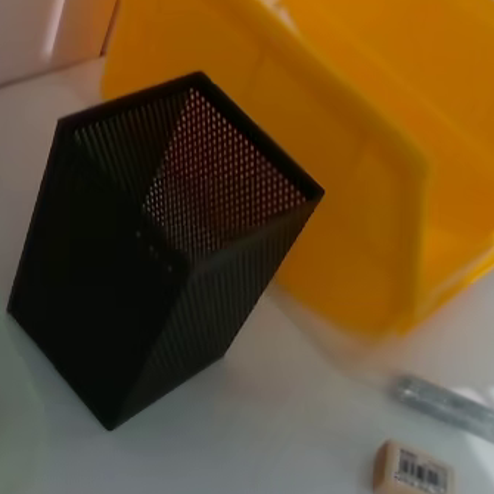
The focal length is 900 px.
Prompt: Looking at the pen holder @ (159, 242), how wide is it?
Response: Approx. 129 millimeters.

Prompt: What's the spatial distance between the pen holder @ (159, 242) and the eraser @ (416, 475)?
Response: Approx. 172 millimeters.

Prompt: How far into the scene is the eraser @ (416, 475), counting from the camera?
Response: Approx. 385 millimeters.

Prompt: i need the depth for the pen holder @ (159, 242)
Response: Approx. 291 millimeters.

